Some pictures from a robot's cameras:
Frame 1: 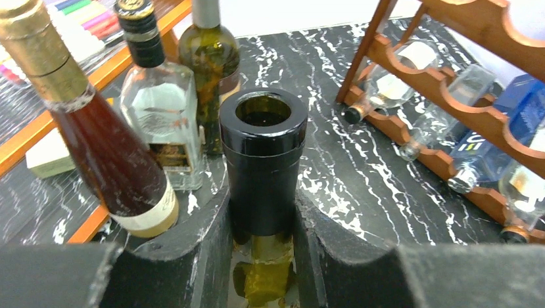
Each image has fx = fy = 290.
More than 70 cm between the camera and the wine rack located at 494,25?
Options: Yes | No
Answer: No
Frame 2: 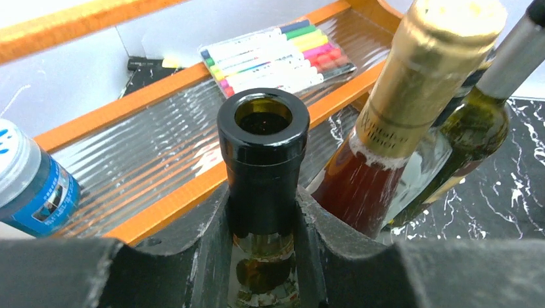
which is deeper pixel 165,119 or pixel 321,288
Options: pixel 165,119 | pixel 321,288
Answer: pixel 165,119
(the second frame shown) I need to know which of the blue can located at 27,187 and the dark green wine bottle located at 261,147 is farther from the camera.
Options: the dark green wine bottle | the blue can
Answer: the blue can
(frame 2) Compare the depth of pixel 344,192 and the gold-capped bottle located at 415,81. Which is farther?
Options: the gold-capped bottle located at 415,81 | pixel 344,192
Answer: pixel 344,192
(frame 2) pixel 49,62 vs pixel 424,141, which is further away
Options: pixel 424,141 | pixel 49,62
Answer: pixel 49,62
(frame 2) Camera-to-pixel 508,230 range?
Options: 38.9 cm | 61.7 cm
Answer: 38.9 cm
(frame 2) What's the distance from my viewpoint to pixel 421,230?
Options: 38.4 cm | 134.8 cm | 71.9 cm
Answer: 38.4 cm
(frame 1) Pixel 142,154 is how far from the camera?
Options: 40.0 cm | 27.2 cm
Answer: 27.2 cm
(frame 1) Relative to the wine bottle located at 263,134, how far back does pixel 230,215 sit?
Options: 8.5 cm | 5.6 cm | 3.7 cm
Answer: 3.7 cm
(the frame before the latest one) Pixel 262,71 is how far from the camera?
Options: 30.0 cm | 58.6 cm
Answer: 58.6 cm
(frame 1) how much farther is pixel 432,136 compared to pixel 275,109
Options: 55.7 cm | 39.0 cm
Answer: 39.0 cm
